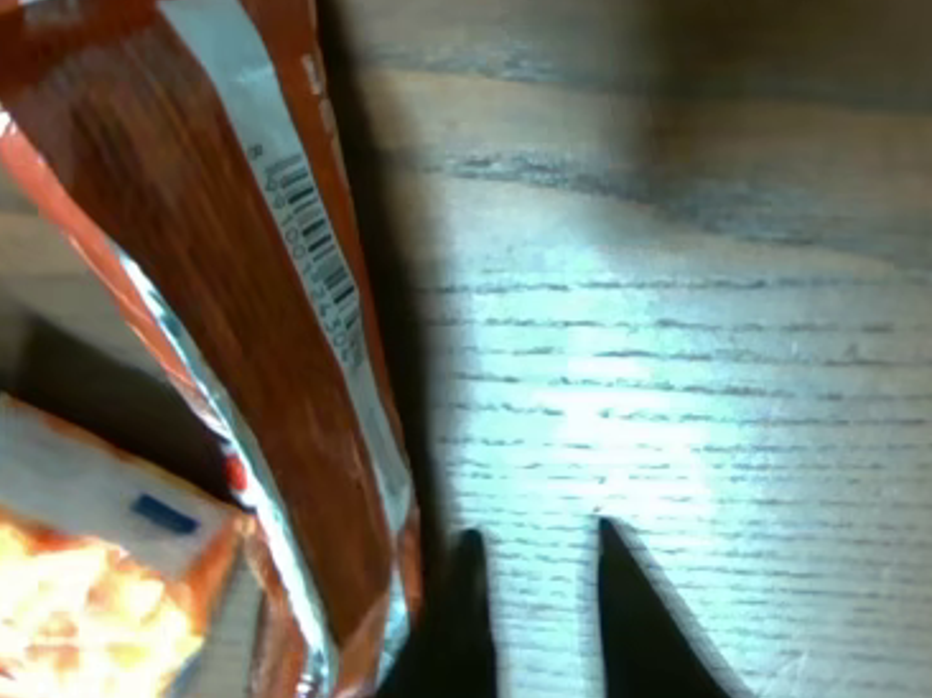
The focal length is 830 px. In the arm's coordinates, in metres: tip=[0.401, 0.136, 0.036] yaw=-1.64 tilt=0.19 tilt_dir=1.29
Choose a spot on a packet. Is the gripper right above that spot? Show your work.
Packet: pixel (64, 548)
Going straight down, the gripper lands at: (573, 401)
Error right in the picture ≈ -0.082 m
Error up in the picture ≈ -0.024 m
Picture right, in the arm's axes = (cos(yaw), sin(yaw)) = (cos(-1.64), sin(-1.64)) = (-0.069, -0.998)
Picture up, in the arm's axes = (-sin(yaw), cos(yaw)) = (0.998, -0.069)
Move = error right × picture right + error up × picture up = -0.082 × (-0.069, -0.998) + (-0.024) × (0.998, -0.069) = (-0.018, 0.083) m
Goal = tip + move = (0.401, 0.136) + (-0.018, 0.083) = (0.383, 0.219) m
Distance to move = √((-0.018)² + 0.083²) = 0.085 m
Lined up (within 0.02 m)? 0.085 ≥ 0.02, so no
